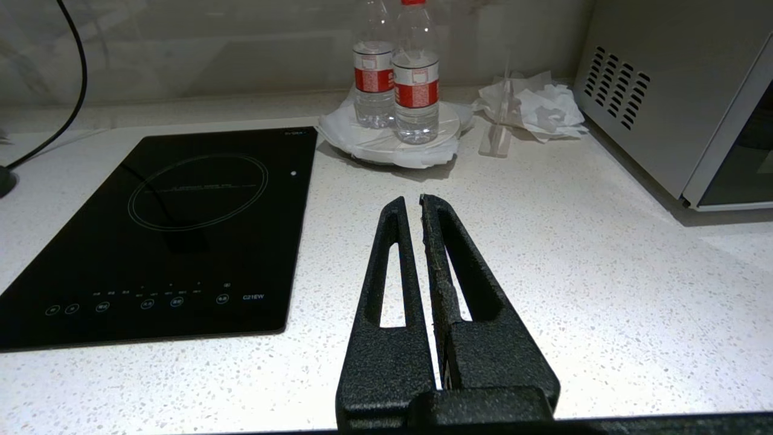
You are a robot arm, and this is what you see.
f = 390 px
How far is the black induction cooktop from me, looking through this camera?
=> 18.8 in from the camera.
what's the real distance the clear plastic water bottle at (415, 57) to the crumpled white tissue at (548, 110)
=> Just about 10.6 in.
